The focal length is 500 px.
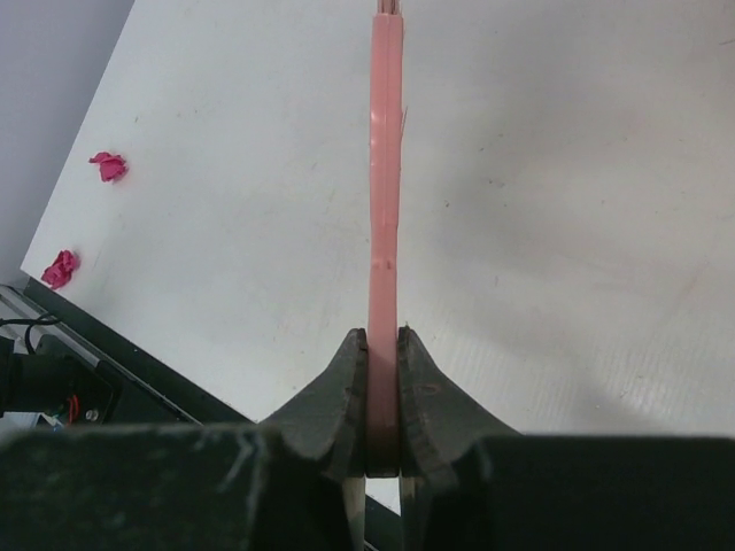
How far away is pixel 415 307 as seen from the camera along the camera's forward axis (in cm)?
35.8

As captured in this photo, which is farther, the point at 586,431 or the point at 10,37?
the point at 10,37

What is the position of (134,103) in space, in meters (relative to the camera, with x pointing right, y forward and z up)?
(-0.317, 0.688, 0.234)

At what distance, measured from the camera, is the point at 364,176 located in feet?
1.370

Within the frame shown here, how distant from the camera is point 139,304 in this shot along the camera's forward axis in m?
0.553

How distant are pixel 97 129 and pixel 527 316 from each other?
2.282 ft

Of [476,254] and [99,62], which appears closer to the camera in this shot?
[476,254]

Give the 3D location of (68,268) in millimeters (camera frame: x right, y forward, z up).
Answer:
(-386, 652, 10)

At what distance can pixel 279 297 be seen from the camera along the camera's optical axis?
43.6cm

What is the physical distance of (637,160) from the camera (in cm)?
29.6

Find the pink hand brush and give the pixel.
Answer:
(386, 172)

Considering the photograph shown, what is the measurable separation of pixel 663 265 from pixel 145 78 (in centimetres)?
68.3

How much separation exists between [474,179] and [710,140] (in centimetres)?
14.5

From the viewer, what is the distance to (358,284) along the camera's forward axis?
0.392m

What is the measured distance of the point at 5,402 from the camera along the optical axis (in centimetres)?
51.9

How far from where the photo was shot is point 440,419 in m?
0.079

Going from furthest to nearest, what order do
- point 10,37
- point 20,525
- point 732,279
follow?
point 10,37 > point 732,279 > point 20,525

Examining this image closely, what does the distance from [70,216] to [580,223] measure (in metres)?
0.681
